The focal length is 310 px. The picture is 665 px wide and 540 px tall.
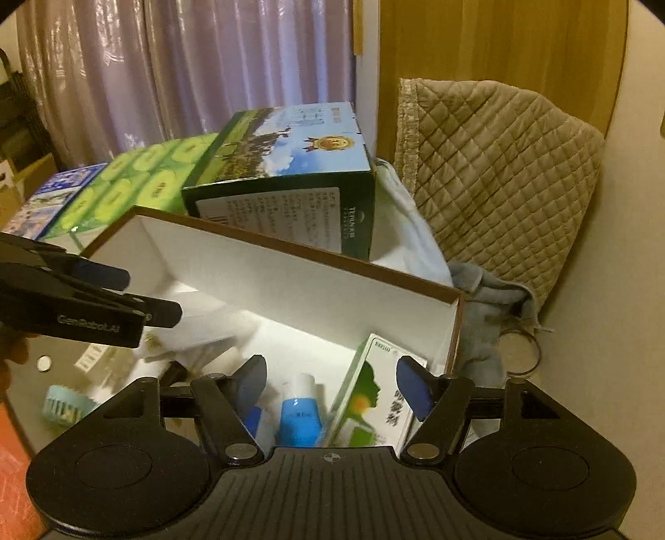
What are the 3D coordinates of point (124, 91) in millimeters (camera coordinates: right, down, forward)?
(-996, -945, 1020)

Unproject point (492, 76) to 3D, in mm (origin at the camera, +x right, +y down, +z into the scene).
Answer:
(265, -347, 372)

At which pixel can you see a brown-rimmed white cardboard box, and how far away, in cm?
[316,287], 24.6 cm

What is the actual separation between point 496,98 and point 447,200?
0.640 ft

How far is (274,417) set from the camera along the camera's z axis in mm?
250

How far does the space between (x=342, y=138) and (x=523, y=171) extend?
1.097ft

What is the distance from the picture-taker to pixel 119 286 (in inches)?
8.56

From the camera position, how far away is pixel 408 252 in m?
0.378

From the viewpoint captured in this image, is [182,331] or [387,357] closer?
[387,357]

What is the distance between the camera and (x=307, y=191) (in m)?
0.297

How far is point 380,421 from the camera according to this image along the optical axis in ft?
0.691

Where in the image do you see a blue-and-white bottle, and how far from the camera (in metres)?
[299,411], 0.230 metres

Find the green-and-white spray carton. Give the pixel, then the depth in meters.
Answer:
(376, 399), 0.220 meters

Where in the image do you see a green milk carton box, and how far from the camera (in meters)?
[287, 183], 0.289 meters

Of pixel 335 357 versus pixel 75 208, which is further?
pixel 75 208

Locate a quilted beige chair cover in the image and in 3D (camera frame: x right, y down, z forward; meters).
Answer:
(499,166), at (0.279, -0.201, 0.435)

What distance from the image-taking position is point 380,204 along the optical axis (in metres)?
0.427

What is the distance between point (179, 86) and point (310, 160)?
4.068 ft

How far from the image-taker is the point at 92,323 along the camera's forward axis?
11.9 cm

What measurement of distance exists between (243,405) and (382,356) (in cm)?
16.1

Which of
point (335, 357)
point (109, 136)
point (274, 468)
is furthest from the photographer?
point (109, 136)

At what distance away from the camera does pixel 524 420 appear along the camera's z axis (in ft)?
0.198

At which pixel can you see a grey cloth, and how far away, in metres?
[482,316], 0.570 metres
